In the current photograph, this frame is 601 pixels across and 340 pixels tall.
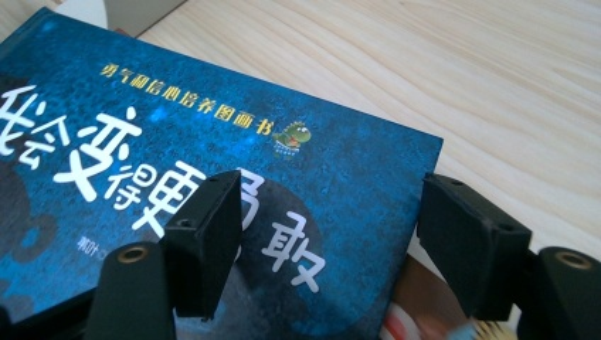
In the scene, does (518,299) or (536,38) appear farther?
(536,38)

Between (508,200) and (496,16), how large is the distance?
0.407 feet

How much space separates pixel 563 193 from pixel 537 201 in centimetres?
1.3

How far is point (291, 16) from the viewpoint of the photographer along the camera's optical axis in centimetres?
21.2

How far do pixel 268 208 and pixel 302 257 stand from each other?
1.8cm

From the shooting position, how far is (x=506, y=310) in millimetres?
67

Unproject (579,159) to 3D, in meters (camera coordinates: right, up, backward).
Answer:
(0.134, 0.005, -0.147)

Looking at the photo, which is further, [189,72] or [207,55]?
[207,55]

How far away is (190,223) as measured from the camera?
0.065 m

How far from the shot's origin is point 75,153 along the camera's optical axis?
11.1cm

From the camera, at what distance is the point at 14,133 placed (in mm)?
121

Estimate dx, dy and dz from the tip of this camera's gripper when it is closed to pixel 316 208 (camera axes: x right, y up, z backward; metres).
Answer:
(-0.004, -0.006, 0.016)

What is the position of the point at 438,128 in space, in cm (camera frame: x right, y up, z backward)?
(7.3, 2.2, -16.3)

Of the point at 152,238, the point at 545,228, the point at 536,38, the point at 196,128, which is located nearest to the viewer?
the point at 152,238

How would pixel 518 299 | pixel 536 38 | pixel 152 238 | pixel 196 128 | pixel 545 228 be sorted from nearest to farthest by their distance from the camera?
pixel 518 299
pixel 152 238
pixel 196 128
pixel 545 228
pixel 536 38

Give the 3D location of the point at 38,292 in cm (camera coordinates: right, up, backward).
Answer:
(-7.6, -3.6, -8.9)

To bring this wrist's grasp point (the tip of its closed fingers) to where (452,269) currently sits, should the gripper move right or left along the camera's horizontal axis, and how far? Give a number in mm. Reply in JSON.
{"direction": "right", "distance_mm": 30}

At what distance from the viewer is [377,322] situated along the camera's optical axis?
0.080 meters

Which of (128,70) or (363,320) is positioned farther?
(128,70)

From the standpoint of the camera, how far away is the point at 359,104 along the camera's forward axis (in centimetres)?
17.4

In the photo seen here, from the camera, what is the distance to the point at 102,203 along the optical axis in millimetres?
100

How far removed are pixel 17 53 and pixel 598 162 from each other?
0.943ft

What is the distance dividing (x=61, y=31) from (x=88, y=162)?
99mm

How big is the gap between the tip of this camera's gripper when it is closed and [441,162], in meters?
0.076

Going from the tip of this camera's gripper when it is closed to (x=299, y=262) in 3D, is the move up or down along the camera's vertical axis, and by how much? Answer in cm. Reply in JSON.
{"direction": "down", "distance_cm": 2.0}

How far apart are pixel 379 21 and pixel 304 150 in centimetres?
13.9

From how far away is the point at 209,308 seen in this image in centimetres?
6.9
